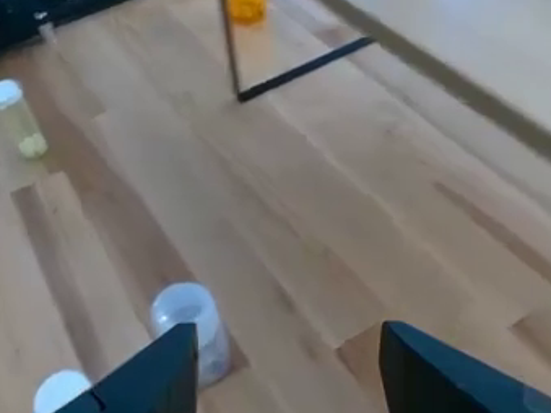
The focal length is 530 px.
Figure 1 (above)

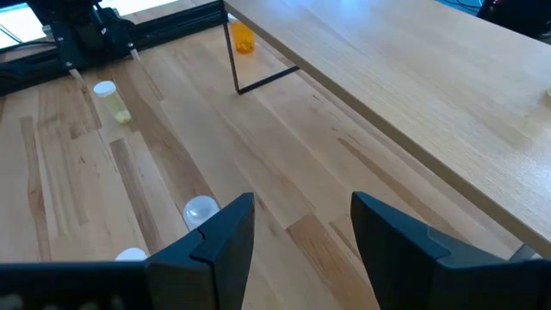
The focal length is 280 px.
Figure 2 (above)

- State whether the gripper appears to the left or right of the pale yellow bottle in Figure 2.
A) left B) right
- B
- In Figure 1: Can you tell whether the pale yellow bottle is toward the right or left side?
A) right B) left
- B
